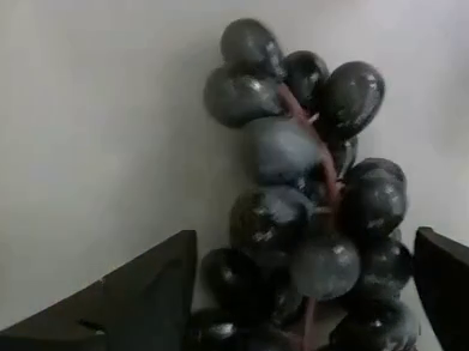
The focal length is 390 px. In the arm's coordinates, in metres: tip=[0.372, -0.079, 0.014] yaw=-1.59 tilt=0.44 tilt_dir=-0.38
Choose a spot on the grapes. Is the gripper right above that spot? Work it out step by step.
Grapes: at (302, 222)
Where the gripper would land: (313, 248)
Error right in the image ≈ -0.006 m
Error up in the image ≈ 0.008 m
Image right, in the arm's axes = (cos(yaw), sin(yaw)) = (cos(-1.59), sin(-1.59)) = (-0.019, -1.000)
Image up, in the arm's axes = (-sin(yaw), cos(yaw)) = (1.000, -0.019)
Move = error right * image right + error up * image up = -0.006 * (-0.019, -1.000) + 0.008 * (1.000, -0.019) = (0.008, 0.006) m
New position = tip + move = (0.372, -0.079) + (0.008, 0.006) = (0.380, -0.073) m
Length of the move = sqrt(0.008^2 + 0.006^2) = 0.010 m
Lined up (within 0.02 m)? 0.010 < 0.02, so yes
